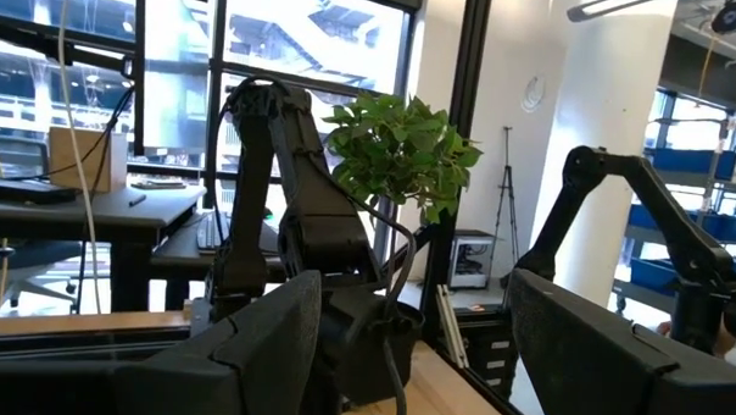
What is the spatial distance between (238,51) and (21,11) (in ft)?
4.254

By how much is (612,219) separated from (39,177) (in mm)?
3147

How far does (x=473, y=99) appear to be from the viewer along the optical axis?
0.691 m

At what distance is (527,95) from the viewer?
128.32 inches

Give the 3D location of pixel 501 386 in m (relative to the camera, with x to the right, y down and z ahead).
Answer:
(0.281, 0.376, 0.815)

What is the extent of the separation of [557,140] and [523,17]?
105.2cm

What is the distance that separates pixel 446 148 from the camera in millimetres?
532

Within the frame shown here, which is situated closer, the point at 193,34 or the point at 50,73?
the point at 193,34

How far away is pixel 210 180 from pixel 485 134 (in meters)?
2.215

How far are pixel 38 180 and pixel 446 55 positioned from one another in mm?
2841

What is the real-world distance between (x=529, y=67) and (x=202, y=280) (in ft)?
10.411

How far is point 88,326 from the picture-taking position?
2.041ft

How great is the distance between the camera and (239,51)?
2953mm

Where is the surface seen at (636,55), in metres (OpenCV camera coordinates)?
(1.773, -1.001, 2.576)

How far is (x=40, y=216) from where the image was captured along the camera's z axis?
76.4 centimetres

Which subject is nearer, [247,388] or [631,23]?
[247,388]

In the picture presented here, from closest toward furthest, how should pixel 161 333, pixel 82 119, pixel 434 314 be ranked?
1. pixel 161 333
2. pixel 434 314
3. pixel 82 119

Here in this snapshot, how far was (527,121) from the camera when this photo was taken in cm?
330.6

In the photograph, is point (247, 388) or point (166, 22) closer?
point (247, 388)

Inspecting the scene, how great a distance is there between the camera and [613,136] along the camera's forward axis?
2.669 metres

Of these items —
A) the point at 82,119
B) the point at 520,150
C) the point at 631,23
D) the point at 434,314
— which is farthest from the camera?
the point at 520,150

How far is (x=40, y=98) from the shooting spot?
262.9 cm

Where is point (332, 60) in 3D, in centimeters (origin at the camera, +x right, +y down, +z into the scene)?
(-28.7, -117.3, 317.2)
